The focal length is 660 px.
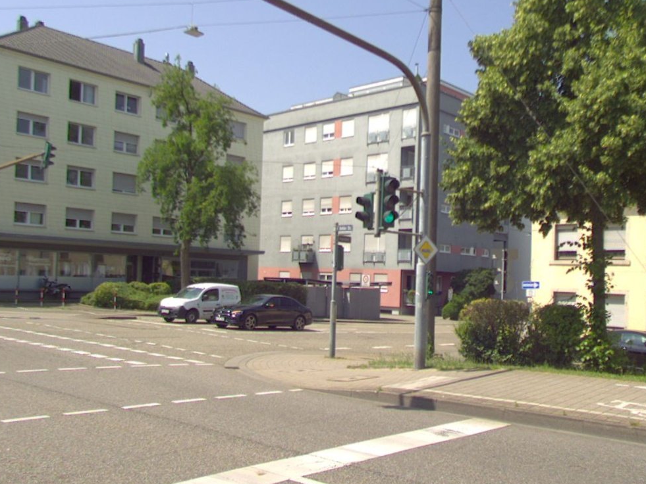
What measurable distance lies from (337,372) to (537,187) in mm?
6433

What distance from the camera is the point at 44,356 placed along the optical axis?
1384cm

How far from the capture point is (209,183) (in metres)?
39.3

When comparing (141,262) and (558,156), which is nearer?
(558,156)

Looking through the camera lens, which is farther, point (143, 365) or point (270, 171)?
point (270, 171)

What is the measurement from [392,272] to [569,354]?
141 ft

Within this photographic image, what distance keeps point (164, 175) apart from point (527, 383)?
34.6 meters

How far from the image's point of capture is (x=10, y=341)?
673 inches

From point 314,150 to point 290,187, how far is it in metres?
4.83

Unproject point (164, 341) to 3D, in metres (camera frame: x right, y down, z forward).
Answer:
(-4.69, 2.89, 19.58)

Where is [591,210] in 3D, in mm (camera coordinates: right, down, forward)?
(7947, -901, 19198)

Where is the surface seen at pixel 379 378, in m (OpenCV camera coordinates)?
(1.00, 2.35, 11.48)

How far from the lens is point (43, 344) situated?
16.8 metres

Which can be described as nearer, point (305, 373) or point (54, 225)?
point (305, 373)

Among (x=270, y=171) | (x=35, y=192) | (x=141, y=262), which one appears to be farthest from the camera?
(x=270, y=171)

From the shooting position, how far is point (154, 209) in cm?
4985

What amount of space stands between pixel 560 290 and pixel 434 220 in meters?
13.9

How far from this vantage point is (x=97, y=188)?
46.7 metres

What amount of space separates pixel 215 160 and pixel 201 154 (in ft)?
17.5

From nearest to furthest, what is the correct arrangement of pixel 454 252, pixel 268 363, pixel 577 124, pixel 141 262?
pixel 577 124, pixel 268 363, pixel 141 262, pixel 454 252

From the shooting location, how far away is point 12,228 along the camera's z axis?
140 ft

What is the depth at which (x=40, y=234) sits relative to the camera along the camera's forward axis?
144ft

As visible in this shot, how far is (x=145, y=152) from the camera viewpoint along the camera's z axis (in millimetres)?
49492
